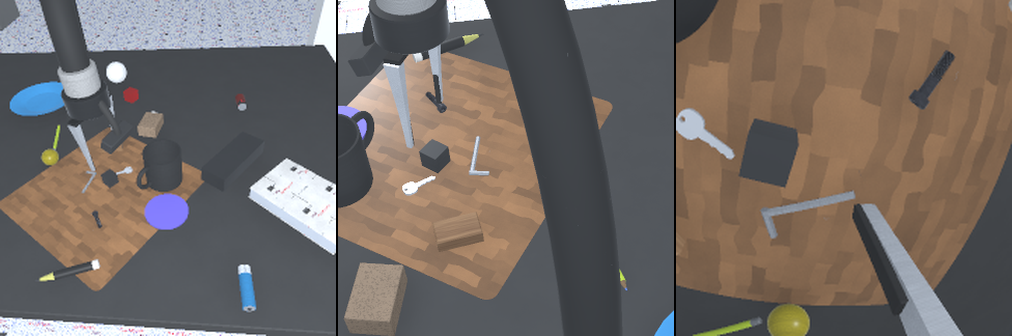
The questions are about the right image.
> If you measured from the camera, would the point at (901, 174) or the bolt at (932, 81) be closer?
The bolt at (932, 81) is closer to the camera.
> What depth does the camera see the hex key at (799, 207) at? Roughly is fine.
Depth: 17 centimetres.
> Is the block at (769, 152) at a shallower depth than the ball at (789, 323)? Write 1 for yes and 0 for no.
1
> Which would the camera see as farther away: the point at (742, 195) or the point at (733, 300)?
I'd go with the point at (733, 300).
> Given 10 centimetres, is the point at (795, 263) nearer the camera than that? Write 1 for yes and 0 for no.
0
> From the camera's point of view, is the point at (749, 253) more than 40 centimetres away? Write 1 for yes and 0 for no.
0
